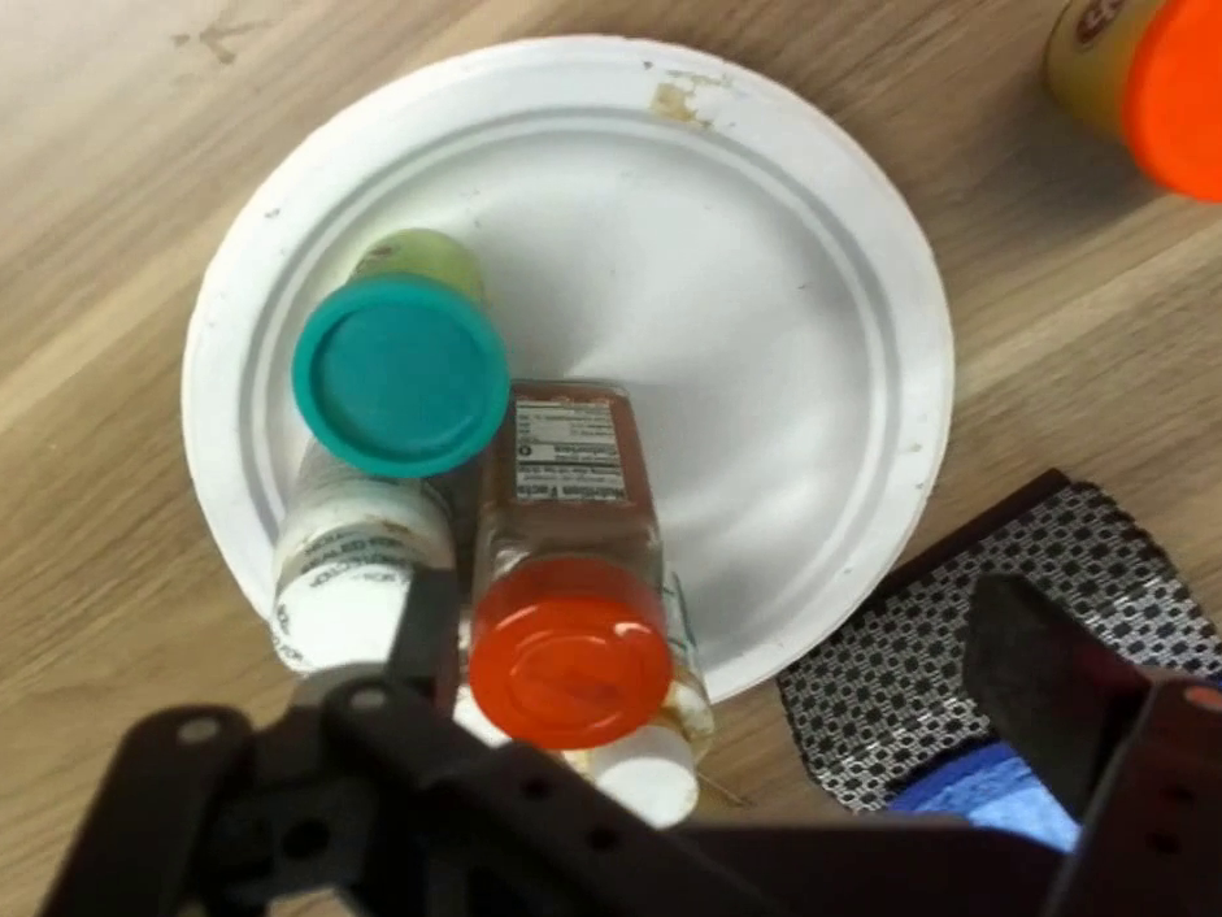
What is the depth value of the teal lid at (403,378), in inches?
8.8
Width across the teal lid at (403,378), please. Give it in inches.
2.0
